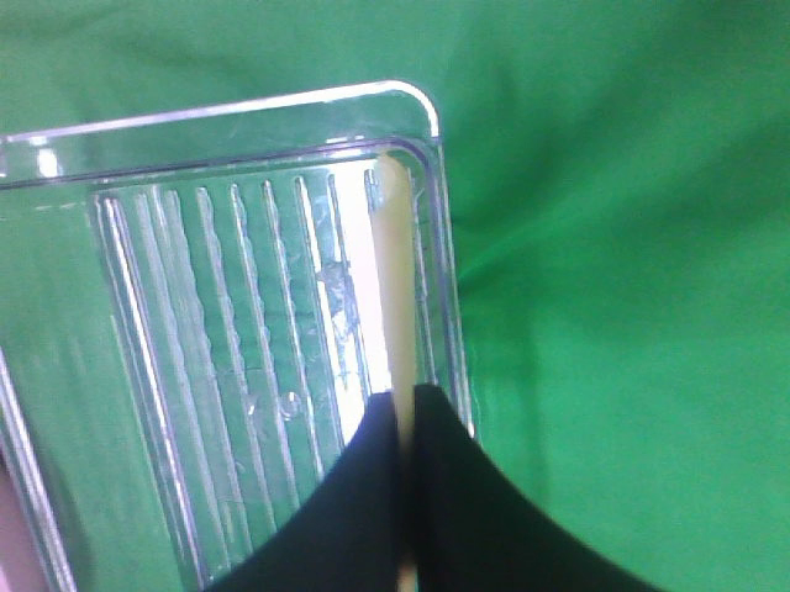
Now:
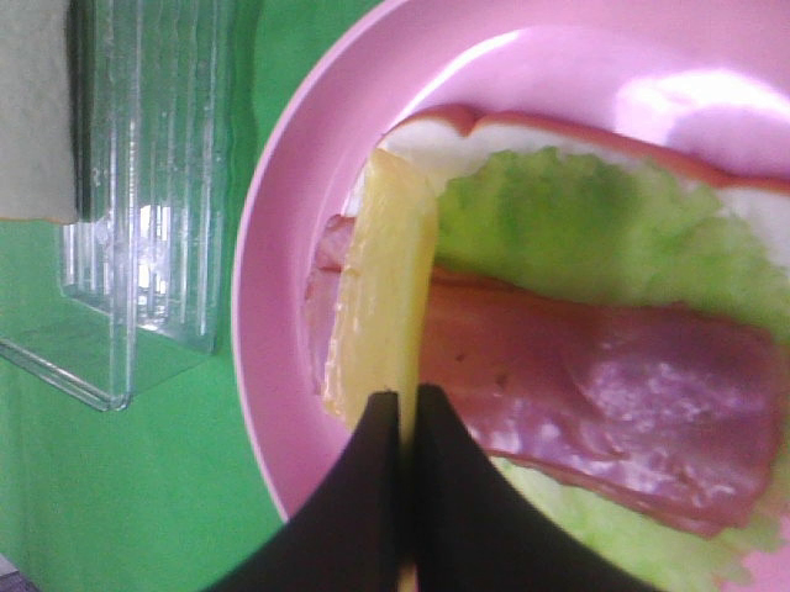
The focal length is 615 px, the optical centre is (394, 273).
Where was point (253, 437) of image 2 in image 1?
out of view
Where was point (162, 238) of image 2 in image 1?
out of view
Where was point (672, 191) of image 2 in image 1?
out of view
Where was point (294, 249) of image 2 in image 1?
out of view
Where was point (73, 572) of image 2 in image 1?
out of view
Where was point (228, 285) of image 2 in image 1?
out of view
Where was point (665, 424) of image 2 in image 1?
out of view
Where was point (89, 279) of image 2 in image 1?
out of view
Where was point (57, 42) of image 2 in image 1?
out of view
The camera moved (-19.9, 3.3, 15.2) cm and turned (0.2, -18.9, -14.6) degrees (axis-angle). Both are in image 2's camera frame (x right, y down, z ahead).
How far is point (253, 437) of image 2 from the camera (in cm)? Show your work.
Match in image 1: out of view, so can't triangulate
Depth ≈ 20.6 cm
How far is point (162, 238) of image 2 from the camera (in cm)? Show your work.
Match in image 1: out of view, so can't triangulate
Depth ≈ 27.2 cm
